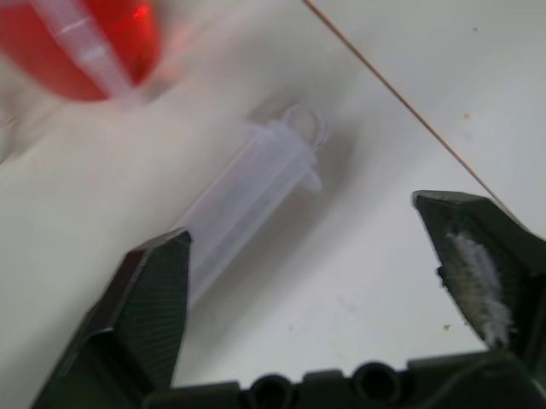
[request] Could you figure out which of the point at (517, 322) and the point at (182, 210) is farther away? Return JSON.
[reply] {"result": "point at (182, 210)"}
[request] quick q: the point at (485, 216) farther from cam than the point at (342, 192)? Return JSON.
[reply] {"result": false}
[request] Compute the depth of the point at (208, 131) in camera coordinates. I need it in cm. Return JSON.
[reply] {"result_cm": 18.3}
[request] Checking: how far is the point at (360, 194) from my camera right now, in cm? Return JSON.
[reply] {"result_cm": 18.7}
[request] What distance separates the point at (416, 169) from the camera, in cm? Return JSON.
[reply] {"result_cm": 19.5}
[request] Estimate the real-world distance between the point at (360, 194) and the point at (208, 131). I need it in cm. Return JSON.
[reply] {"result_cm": 9.0}
